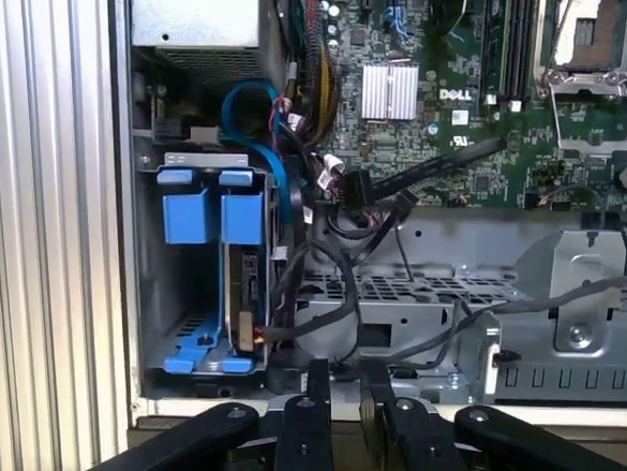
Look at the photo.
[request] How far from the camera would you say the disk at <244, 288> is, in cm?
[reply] 23.6 centimetres
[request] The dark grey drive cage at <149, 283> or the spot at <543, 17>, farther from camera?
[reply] the spot at <543, 17>
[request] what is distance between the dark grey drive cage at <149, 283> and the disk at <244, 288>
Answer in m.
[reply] 0.059 metres
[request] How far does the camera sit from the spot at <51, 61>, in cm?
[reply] 36.7 centimetres
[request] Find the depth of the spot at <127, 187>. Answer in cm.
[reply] 21.1 centimetres
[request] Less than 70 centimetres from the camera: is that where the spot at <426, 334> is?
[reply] yes
